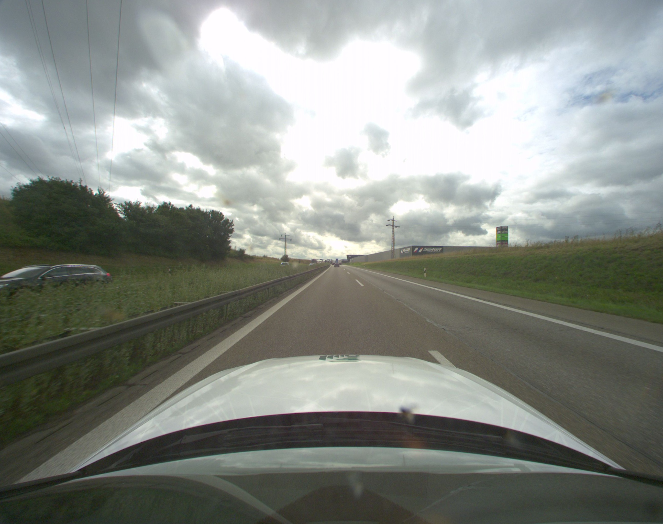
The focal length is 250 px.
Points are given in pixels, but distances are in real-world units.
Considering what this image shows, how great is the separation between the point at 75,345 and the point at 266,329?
3.31 meters

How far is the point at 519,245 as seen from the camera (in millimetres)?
19924

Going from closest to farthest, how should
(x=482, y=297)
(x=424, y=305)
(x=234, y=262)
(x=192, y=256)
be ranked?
(x=424, y=305) < (x=482, y=297) < (x=192, y=256) < (x=234, y=262)

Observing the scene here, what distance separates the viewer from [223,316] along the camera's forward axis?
6.41 meters

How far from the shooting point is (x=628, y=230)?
39.6 ft

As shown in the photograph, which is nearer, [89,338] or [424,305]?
[89,338]

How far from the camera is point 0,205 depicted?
22.4 m

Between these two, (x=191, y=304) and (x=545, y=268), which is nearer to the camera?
(x=191, y=304)

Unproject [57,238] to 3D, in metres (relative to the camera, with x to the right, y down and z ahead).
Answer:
(-22.17, -1.75, 19.76)

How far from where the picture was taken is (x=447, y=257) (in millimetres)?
28871

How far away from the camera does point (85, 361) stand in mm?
2940

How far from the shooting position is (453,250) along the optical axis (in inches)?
1252

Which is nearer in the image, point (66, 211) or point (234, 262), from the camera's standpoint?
point (66, 211)

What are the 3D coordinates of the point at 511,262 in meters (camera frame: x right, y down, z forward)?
(11.99, 0.15, 16.92)

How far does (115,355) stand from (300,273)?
52.4ft

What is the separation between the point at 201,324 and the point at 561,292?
14.0m

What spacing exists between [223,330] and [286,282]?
8.24m

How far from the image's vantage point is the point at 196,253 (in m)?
38.4

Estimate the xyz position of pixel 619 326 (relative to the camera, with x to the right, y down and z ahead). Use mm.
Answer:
(6427, 1481, 5618)

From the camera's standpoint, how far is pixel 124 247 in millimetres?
26719

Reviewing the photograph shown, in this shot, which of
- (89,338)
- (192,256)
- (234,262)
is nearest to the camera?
(89,338)

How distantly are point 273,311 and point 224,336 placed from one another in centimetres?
264

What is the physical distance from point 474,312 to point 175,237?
36188 mm
